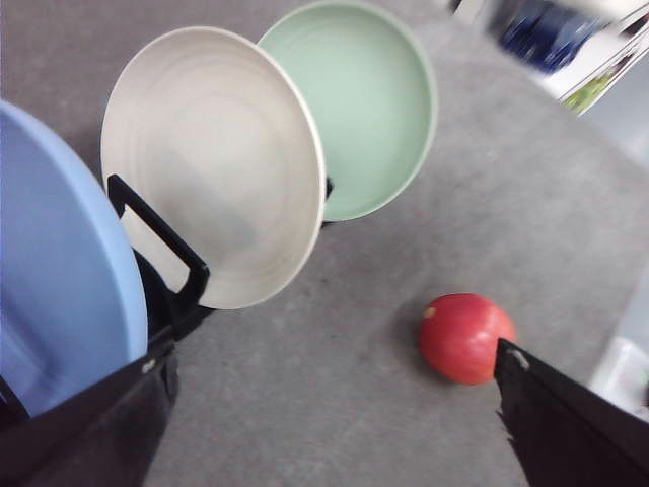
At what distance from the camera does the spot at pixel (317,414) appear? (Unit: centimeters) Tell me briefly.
The estimated depth of the spot at pixel (317,414) from the camera is 40.0 centimeters.
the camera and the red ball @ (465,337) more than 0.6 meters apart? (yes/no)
no
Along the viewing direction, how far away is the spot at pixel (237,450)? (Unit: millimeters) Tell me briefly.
The spot at pixel (237,450) sits 356 millimeters from the camera.
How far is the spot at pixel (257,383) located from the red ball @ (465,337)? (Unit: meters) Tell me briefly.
The Euclidean distance from the spot at pixel (257,383) to the red ball @ (465,337) measures 0.186 meters.
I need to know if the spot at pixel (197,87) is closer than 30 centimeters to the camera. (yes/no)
no
